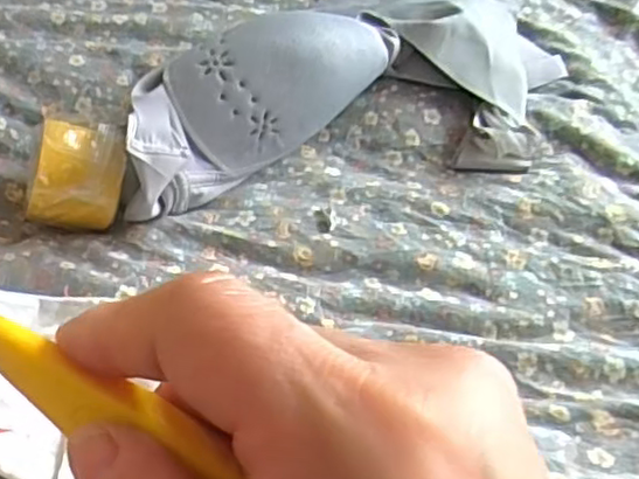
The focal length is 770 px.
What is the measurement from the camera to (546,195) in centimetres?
49.0

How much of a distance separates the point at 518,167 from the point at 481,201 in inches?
1.80

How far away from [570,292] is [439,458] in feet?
1.183

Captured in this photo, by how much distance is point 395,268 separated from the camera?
443mm

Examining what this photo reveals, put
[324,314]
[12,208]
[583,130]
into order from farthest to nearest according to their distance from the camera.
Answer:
[583,130]
[12,208]
[324,314]

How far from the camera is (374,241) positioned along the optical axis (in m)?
0.450

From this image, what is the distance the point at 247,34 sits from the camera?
46.2cm

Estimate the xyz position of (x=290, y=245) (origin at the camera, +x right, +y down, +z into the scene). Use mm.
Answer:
(-17, 4, 438)

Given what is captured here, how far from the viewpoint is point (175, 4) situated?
590 millimetres

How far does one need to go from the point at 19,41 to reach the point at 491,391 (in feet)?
1.589

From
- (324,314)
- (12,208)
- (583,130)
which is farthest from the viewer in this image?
(583,130)

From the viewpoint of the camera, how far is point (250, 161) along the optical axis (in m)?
0.478

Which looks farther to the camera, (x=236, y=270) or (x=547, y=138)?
(x=547, y=138)

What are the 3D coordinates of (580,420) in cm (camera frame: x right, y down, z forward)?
(12.6, 8.8, 38.7)

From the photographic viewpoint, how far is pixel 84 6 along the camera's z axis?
57.6cm

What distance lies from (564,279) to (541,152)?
0.365 ft

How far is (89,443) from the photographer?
13.8 centimetres

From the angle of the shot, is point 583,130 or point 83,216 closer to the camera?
point 83,216

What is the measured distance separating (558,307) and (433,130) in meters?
0.150

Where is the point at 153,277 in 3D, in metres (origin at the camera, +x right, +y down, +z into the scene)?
(-0.091, 0.021, 0.412)

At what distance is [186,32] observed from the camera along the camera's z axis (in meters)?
0.559

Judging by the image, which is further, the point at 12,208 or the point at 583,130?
the point at 583,130
